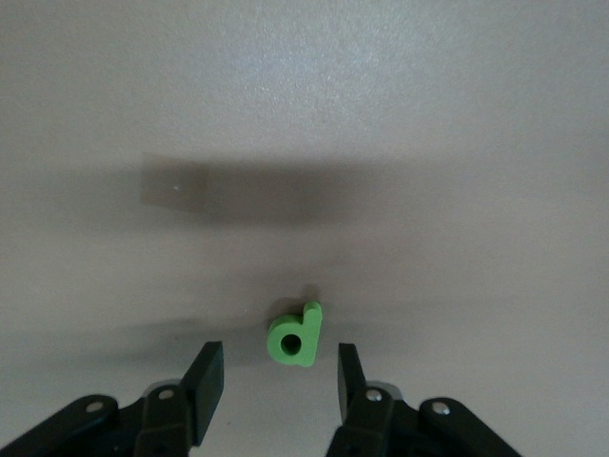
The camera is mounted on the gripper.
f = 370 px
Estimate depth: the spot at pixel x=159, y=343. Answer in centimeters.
Roughly 18.7 cm from the viewpoint.
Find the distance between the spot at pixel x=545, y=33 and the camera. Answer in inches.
About 5.9 in from the camera.
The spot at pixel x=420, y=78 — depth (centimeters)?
Somewhere near 15.4 cm.
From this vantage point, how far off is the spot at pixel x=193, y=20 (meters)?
The spot at pixel x=193, y=20 sits about 0.147 m away.
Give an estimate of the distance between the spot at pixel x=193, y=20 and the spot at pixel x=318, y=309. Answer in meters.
That's roughly 0.135 m.
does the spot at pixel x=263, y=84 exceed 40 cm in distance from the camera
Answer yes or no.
No
